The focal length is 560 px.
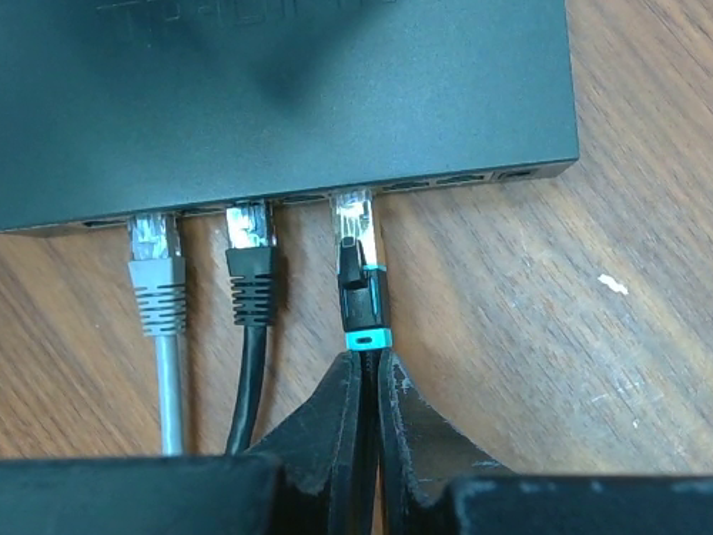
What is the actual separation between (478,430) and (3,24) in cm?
17.1

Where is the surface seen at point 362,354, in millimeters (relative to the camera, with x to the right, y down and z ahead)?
(2, 22, 143)

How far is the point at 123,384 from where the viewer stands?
0.576ft

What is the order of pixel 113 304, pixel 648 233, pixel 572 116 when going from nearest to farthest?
pixel 572 116
pixel 648 233
pixel 113 304

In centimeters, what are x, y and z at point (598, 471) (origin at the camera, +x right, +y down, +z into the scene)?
(7.0, 5.9, 15.6)

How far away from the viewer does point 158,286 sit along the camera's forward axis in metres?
0.16

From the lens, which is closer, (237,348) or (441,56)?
(441,56)

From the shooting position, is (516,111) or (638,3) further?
(638,3)

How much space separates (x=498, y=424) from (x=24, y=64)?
0.536ft

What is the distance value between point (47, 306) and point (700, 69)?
0.676 feet

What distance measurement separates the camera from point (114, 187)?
0.15m

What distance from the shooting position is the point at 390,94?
0.459ft

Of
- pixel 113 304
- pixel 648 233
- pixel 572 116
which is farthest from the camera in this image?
pixel 113 304

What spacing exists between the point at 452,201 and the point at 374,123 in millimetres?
36

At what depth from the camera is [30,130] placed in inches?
6.03

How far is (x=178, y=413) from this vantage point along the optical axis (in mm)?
166

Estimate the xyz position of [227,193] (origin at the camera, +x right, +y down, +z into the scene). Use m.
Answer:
(-0.033, -0.019, 0.146)

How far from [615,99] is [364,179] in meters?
0.08

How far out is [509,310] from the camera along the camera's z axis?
0.16 metres

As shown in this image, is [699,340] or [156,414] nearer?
[699,340]

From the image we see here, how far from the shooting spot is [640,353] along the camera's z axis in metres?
0.15

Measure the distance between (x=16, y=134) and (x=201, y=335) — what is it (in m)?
0.07

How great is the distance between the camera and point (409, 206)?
0.538 feet
